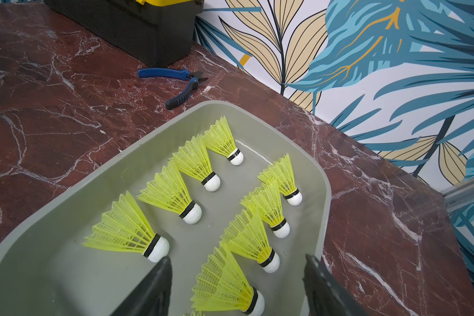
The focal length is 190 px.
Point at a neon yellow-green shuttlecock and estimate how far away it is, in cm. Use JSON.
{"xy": [166, 194], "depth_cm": 23.4}
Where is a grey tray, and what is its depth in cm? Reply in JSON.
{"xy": [50, 283], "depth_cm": 18.5}
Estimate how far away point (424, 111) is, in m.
0.457
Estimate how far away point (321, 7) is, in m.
0.436
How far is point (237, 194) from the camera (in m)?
0.312
